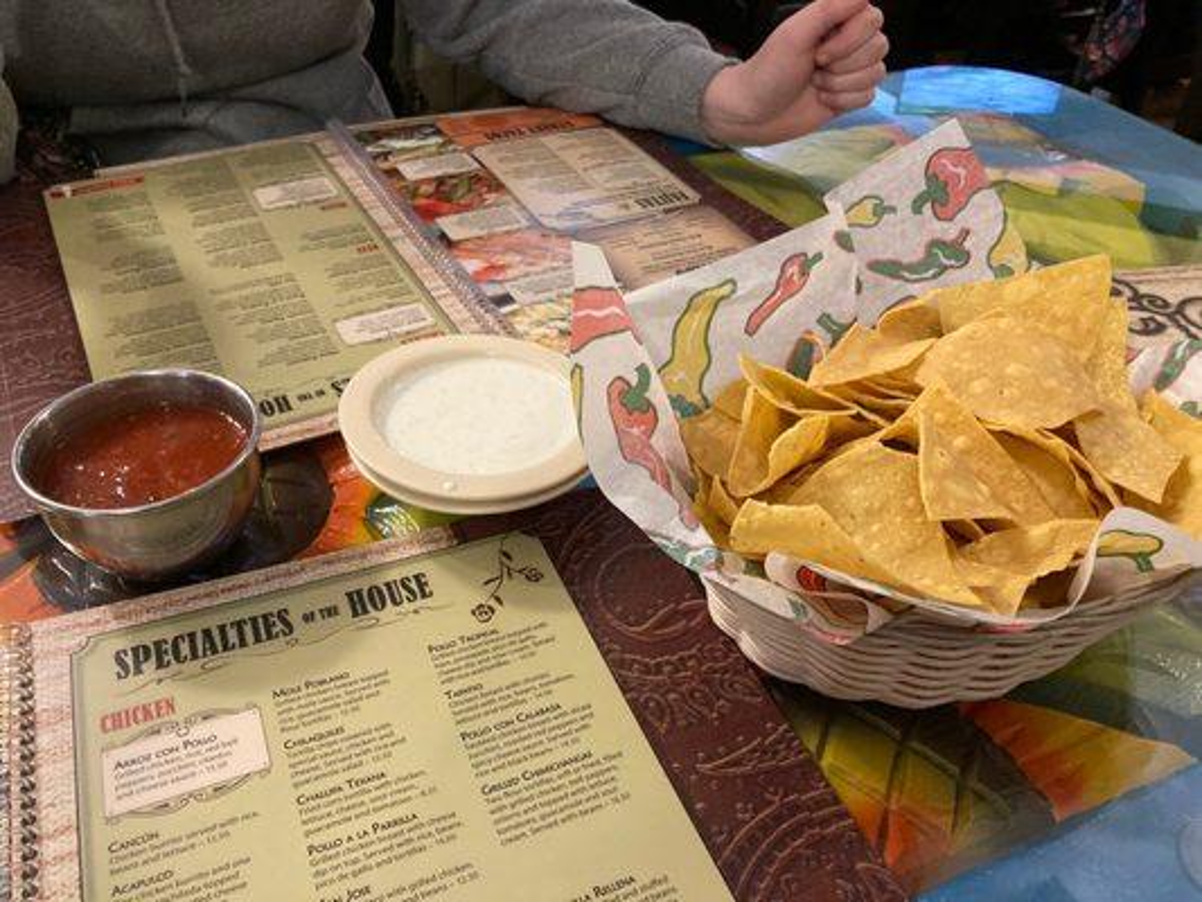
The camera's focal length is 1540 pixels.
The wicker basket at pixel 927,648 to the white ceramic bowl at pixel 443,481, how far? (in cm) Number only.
21.2
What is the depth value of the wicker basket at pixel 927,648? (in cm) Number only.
56.2
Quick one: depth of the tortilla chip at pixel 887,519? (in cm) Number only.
57.4
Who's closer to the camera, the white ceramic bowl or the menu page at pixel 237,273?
white ceramic bowl
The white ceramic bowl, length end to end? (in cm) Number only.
10.7
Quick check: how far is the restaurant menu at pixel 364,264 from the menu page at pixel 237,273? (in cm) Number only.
6.8
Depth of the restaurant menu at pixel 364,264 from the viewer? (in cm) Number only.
85.2
